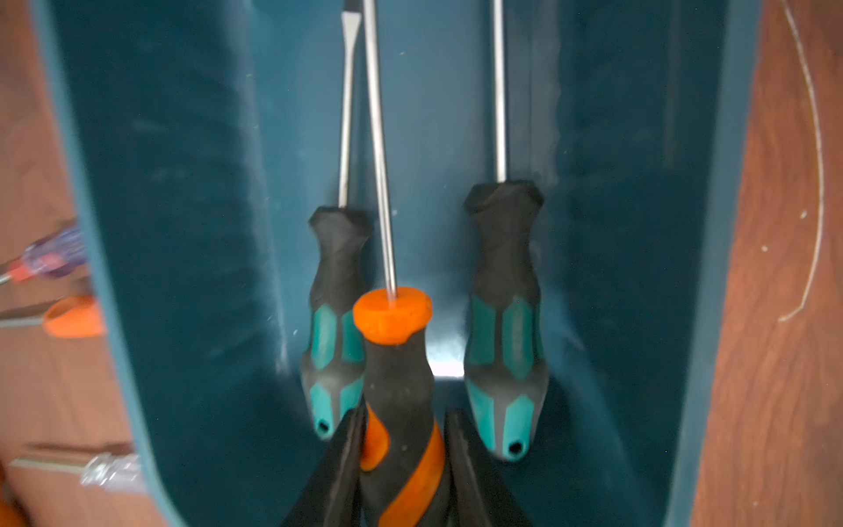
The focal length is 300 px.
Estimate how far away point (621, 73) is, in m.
0.089
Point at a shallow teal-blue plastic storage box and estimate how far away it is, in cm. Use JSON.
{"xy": [197, 90], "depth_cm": 11.4}
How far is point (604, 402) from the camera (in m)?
0.108
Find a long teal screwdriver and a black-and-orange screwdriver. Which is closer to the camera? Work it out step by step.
Long teal screwdriver: at (335, 357), depth ≈ 12.0 cm
Black-and-orange screwdriver: at (405, 473), depth ≈ 7.2 cm
Comparison: 7.2 < 12.0
Answer: black-and-orange screwdriver
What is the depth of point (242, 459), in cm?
12.5
